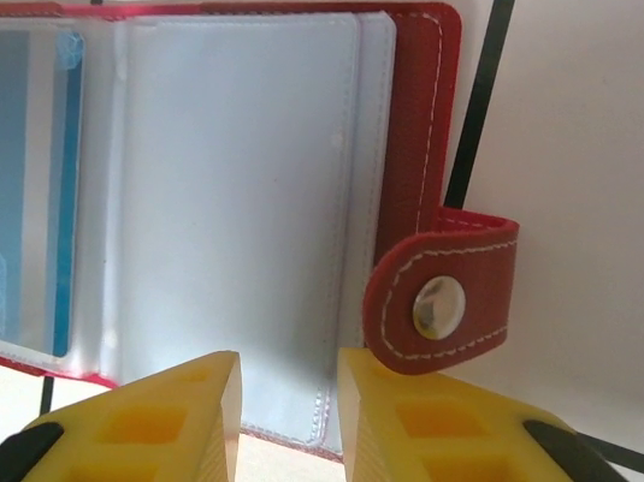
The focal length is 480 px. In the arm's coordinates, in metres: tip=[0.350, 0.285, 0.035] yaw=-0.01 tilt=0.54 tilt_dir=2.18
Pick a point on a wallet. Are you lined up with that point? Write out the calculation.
Wallet: pixel (143, 188)
Going straight down, the gripper lands at: (309, 350)
Error right in the picture ~ -0.041 m
Error up in the picture ~ 0.037 m
Picture right, in the arm's axes = (cos(yaw), sin(yaw)) = (cos(-0.01), sin(-0.01)) = (1.000, -0.010)
Picture up, in the arm's axes = (-sin(yaw), cos(yaw)) = (0.010, 1.000)
Move = error right * picture right + error up * picture up = -0.041 * (1.000, -0.010) + 0.037 * (0.010, 1.000) = (-0.041, 0.037) m
Target = tip + move = (0.350, 0.285) + (-0.041, 0.037) = (0.309, 0.322) m
Length of the move = sqrt((-0.041)**2 + 0.037**2) = 0.055 m
Lined up (within 0.02 m)? 0.055 >= 0.02, so no
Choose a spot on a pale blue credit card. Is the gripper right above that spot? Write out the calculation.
Pale blue credit card: pixel (5, 85)
Going straight down, the gripper lands at: (309, 350)
Error right in the picture ~ -0.082 m
Error up in the picture ~ 0.065 m
Picture right, in the arm's axes = (cos(yaw), sin(yaw)) = (cos(-0.01), sin(-0.01)) = (1.000, -0.010)
Picture up, in the arm's axes = (-sin(yaw), cos(yaw)) = (0.010, 1.000)
Move = error right * picture right + error up * picture up = -0.082 * (1.000, -0.010) + 0.065 * (0.010, 1.000) = (-0.081, 0.066) m
Target = tip + move = (0.350, 0.285) + (-0.081, 0.066) = (0.269, 0.351) m
Length of the move = sqrt((-0.081)**2 + 0.066**2) = 0.104 m
Lined up (within 0.02 m)? 0.104 >= 0.02, so no
